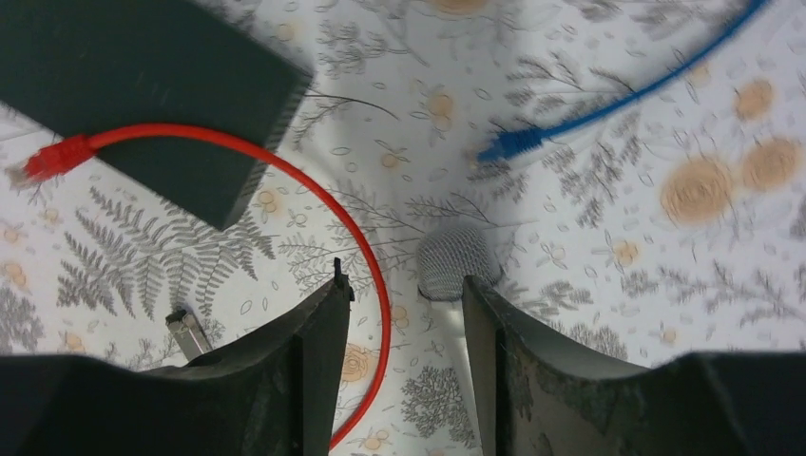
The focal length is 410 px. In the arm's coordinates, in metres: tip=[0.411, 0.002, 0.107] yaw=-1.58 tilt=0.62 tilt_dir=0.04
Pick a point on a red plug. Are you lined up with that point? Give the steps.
Red plug: pixel (66, 154)
Where the gripper would land if lowered vertically: (412, 219)
Error right in the image ≈ -0.174 m
Error up in the image ≈ 0.044 m
Image right, in the arm's axes = (cos(yaw), sin(yaw)) = (cos(-1.58), sin(-1.58)) = (-0.009, -1.000)
Image up, in the arm's axes = (-sin(yaw), cos(yaw)) = (1.000, -0.009)
Move = error right × image right + error up × image up = -0.174 × (-0.009, -1.000) + 0.044 × (1.000, -0.009) = (0.046, 0.174) m
Goal = tip + move = (0.411, 0.002) + (0.046, 0.174) = (0.457, 0.176) m
Length of the move = √(0.046² + 0.174²) = 0.180 m
Lined up (within 0.02 m)? 0.180 ≥ 0.02, so no
